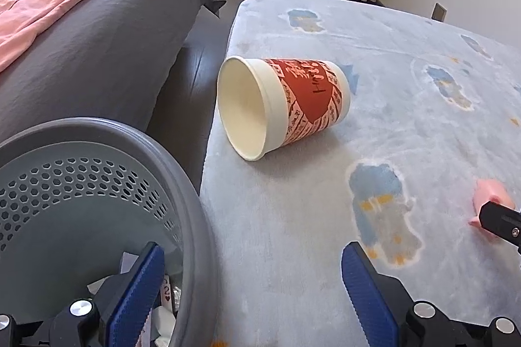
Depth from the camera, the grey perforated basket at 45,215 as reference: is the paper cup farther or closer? closer
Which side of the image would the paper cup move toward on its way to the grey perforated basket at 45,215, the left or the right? left
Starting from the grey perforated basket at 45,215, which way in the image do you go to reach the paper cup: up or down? up
